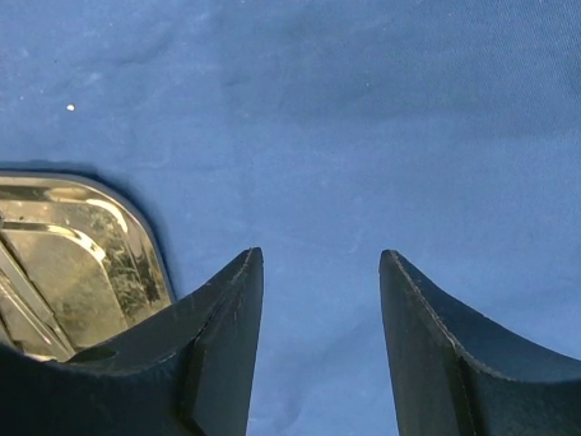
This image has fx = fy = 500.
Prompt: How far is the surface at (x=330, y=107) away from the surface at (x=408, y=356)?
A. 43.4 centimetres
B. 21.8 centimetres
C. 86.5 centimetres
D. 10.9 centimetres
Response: D. 10.9 centimetres

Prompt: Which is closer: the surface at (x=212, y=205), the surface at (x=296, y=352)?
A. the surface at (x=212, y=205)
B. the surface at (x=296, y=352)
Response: A. the surface at (x=212, y=205)

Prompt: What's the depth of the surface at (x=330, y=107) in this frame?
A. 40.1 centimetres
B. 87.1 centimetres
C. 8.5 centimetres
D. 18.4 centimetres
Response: D. 18.4 centimetres

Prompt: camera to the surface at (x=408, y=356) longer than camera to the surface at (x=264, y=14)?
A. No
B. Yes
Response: A. No

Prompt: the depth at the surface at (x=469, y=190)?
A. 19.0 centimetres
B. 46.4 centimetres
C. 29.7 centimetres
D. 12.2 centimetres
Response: A. 19.0 centimetres

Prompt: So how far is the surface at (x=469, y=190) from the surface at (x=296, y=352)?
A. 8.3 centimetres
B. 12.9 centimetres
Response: B. 12.9 centimetres

